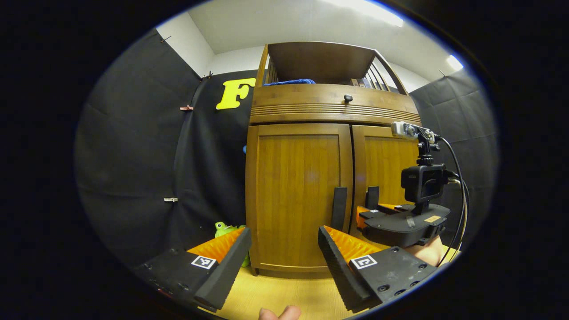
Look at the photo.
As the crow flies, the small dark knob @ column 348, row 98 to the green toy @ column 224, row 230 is 705 millimeters.
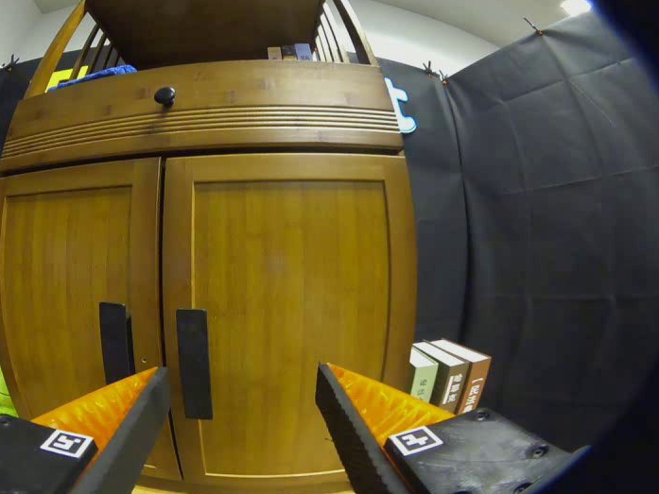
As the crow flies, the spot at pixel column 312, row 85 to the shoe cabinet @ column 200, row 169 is 192 millimeters.
